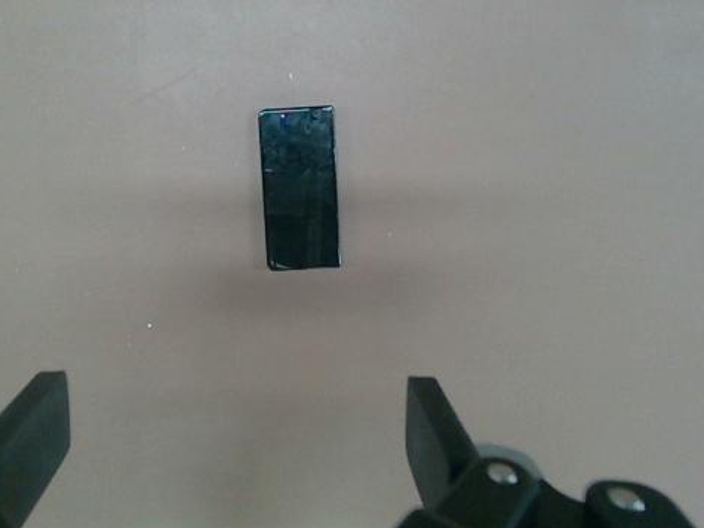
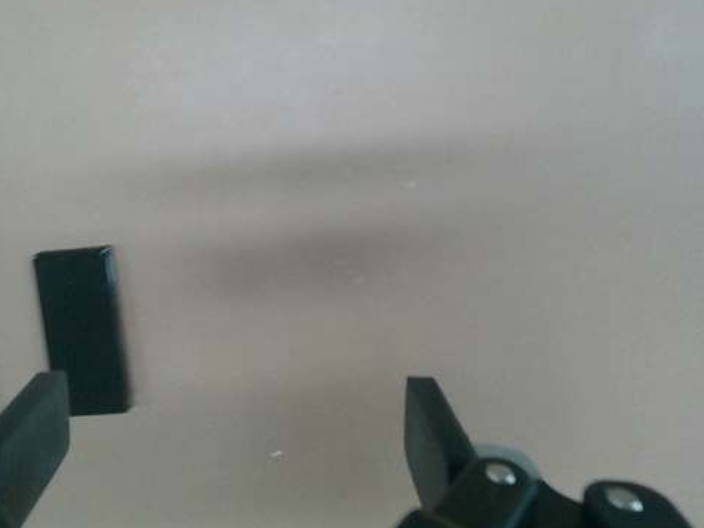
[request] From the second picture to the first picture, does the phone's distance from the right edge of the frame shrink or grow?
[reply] Shrink
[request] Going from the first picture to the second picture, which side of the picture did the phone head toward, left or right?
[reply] Left
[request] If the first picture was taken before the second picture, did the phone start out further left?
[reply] No
